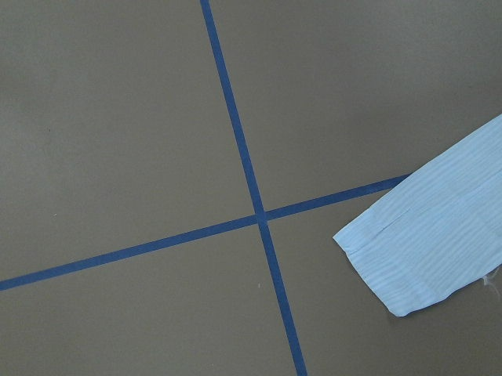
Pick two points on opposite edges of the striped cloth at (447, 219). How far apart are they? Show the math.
Real size ≈ 12.1 cm
Opposite edges: (415, 172), (484, 274)
Size in pixels = √((484 - 415)² + (274 - 172)²) = 123 px
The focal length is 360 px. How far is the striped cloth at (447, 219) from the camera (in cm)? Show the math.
Depth = focal length × real size / size in pixels = 360 × 12.1 / 123 = 35.4 cm
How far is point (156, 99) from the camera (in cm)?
41.5
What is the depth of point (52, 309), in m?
0.384
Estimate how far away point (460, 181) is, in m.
0.377
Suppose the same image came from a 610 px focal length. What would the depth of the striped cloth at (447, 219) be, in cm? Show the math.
Depth = focal length × real size / size in pixels = 610 × 12.1 / 123 = 60.0 cm
